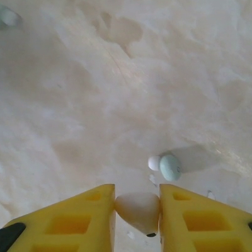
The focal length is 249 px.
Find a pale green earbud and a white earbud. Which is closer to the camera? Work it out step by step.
Pale green earbud: pixel (170, 167), depth ≈ 19.8 cm
White earbud: pixel (138, 210), depth ≈ 8.3 cm
Comparison: 8.3 < 19.8
Answer: white earbud
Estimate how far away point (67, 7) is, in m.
0.212
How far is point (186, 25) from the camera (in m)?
0.202
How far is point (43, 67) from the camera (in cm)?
21.8
